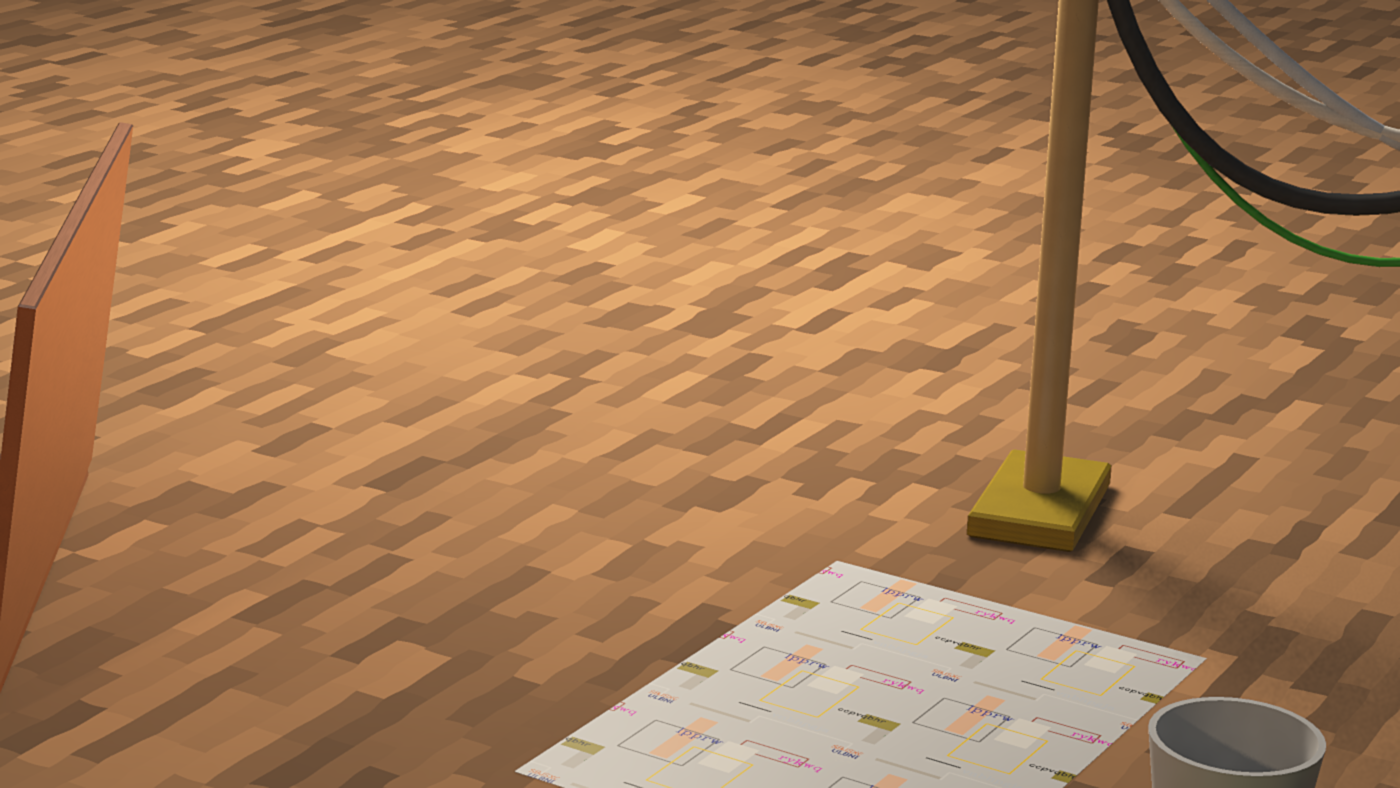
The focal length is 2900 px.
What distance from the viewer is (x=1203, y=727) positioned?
121.8 centimetres

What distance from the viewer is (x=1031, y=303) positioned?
1.976 metres

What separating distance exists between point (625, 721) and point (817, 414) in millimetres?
439

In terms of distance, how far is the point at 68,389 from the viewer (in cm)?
144.5

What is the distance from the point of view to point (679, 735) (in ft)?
4.400

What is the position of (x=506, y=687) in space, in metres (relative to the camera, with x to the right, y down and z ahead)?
(-0.092, 0.140, 1.384)

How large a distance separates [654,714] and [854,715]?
9.4cm

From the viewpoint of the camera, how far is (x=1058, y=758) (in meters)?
1.331

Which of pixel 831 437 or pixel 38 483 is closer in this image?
pixel 38 483

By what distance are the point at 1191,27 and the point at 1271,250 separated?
638 mm

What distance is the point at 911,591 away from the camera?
1506mm

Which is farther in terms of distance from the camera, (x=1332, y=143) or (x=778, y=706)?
(x=1332, y=143)

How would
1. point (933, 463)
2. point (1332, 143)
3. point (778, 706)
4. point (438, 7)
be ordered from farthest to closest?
point (438, 7), point (1332, 143), point (933, 463), point (778, 706)

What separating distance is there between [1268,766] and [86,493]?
0.699 metres

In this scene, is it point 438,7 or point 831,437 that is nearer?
point 831,437

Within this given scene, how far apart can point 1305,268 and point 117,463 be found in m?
0.885

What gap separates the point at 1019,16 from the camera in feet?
9.331

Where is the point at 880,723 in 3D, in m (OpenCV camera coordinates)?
(0.085, 0.154, 1.359)

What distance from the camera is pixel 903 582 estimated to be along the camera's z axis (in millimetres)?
1517

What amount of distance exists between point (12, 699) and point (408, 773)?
201mm

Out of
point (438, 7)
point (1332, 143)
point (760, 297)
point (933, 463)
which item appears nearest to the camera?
point (933, 463)

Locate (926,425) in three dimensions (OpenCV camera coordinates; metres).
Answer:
(0.136, 0.019, 1.743)

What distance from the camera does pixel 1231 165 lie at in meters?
1.517
